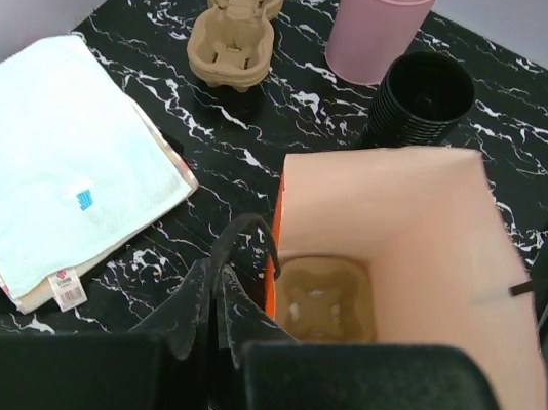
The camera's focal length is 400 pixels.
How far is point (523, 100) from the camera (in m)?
0.562
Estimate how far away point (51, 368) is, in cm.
3.4
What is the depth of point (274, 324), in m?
0.091
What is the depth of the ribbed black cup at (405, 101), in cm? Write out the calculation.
Physical span ≈ 8.9 cm
Edge pixels: (376, 92), (458, 119)
Span in pixels = √((458 − 376)² + (119 − 92)²) = 86 px
Distance from the camera = focal length × physical span ÷ span in pixels = 400 × 8.9 ÷ 86 = 41.4 cm
